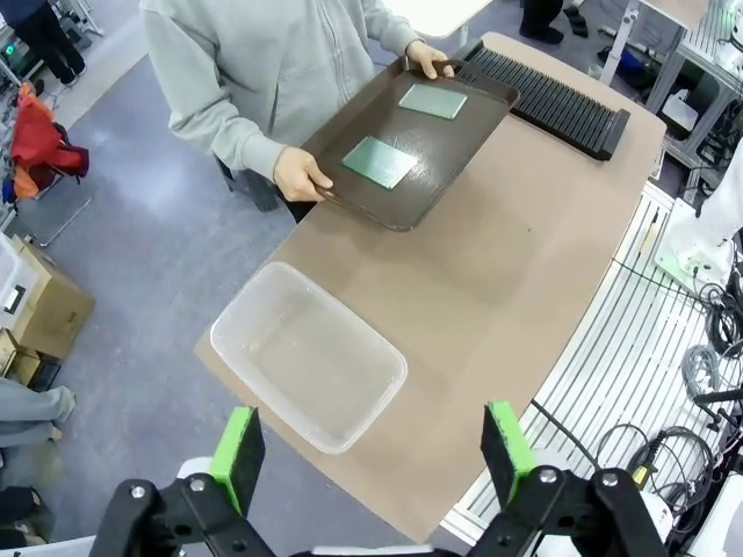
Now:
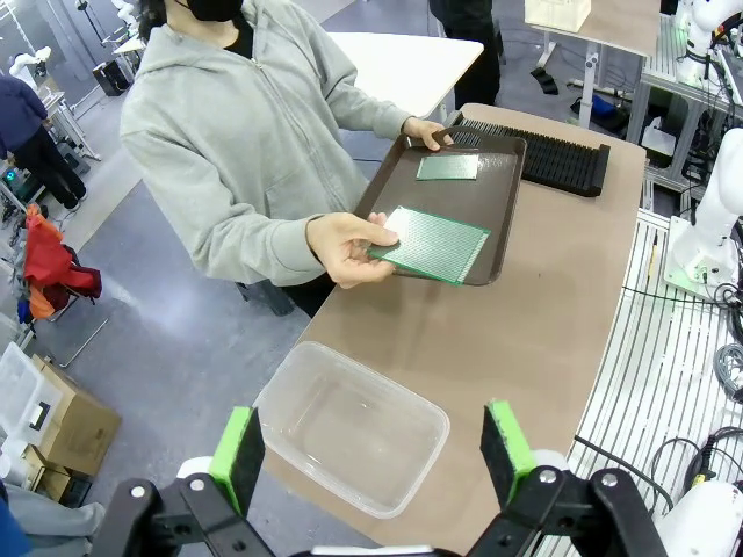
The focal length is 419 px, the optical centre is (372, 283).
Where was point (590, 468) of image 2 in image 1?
[539, 433]
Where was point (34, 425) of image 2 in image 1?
[8, 309]
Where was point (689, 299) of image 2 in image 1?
[674, 288]
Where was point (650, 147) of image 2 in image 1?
[670, 116]
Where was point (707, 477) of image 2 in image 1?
[649, 471]
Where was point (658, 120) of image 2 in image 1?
[685, 92]
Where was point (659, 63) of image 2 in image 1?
[700, 39]
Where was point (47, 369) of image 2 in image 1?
[25, 251]
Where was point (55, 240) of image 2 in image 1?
[45, 120]
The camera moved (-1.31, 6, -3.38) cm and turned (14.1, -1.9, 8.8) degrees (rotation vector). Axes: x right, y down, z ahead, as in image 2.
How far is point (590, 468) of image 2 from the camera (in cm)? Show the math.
In image 1: (539, 433)
Lens distortion: too large to triangulate
Depth by eye ≈ 72.9 cm
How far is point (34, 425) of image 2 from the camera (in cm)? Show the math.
In image 1: (8, 309)
Lens distortion: too large to triangulate
Depth by eye ≈ 137.7 cm
